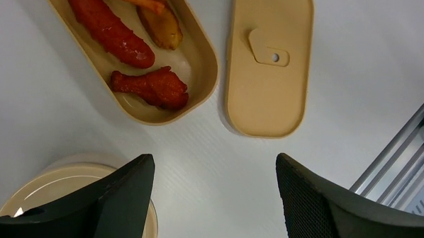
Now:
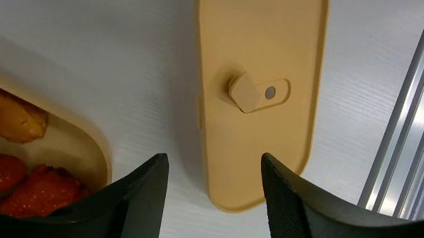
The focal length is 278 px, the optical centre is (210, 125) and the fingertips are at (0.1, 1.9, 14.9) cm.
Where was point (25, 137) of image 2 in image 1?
[167, 43]
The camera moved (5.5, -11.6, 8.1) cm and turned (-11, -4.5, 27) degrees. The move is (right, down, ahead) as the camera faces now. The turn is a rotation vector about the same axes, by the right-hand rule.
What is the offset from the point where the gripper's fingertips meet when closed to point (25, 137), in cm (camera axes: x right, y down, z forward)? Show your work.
In image 1: (167, 43)
Lens distortion: small
Corrected for the turn = (167, 43) rotated by (11, 4.5, -27) degrees = (139, 10)
Disparity in y = 10 - 137 = -127 px
Pixels from centre = 10 - 125 = -115 px
Depth = (focal length * move down - pixels from centre * move ahead) / disparity = (278 * (-11.6) - (-115) * 8.1) / (-127) = (-3224.8 - (-931.5)) / (-127) = -2293.3 / (-127) = 18.1 cm
Right of the camera = (x - centre x) * depth / focal length = (25 - 210) * 18.1 / 278 = -12.0 cm
Down from the camera = (y - centre y) * depth / focal length = (137 - 125) * 18.1 / 278 = 0.8 cm
From the fingertips = (right, down, depth) - fingertips = (-12.0, 0.8, 18.1) - (0.1, 1.9, 14.9) = (-12.1, -1.1, 3.2) cm
Would the fingertips close on that exact spot? no
